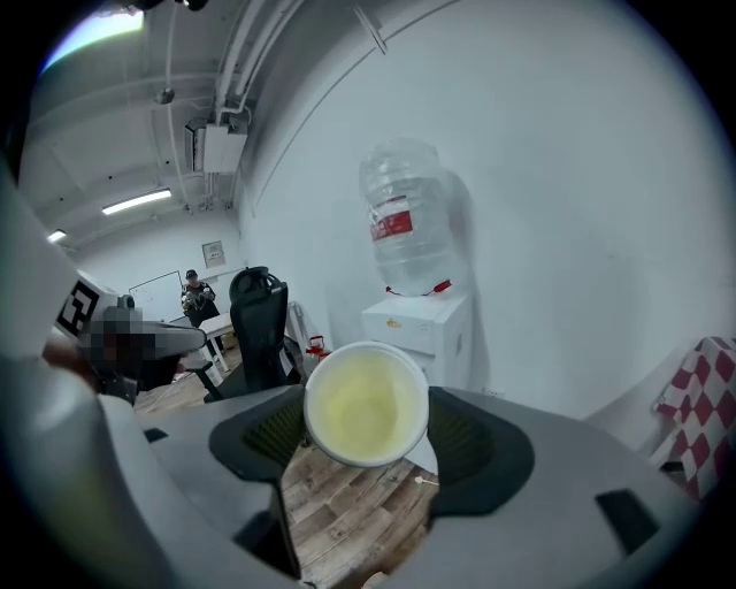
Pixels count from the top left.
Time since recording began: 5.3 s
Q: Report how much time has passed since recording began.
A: 5.3 seconds have passed since recording began.
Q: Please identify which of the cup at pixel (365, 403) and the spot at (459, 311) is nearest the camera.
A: cup at pixel (365, 403)
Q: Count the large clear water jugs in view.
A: One jug
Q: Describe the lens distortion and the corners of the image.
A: Fisheye distortion with dark corners
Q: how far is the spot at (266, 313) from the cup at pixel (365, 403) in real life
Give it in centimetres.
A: 86.8
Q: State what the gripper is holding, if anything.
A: The gripper is holding a pale cup between its jaws.
